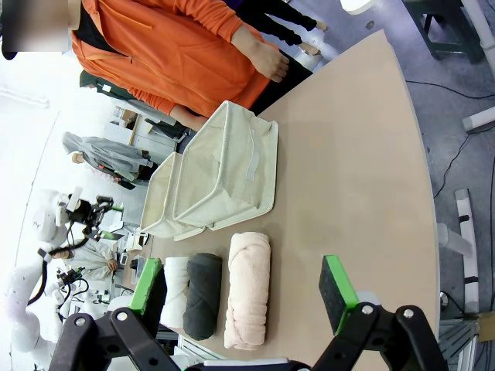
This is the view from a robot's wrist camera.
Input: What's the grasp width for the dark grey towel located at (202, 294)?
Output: Approx. 7.8cm.
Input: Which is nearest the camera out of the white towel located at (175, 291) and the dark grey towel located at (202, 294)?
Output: The dark grey towel.
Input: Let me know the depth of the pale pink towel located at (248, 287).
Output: Approx. 46.9cm.
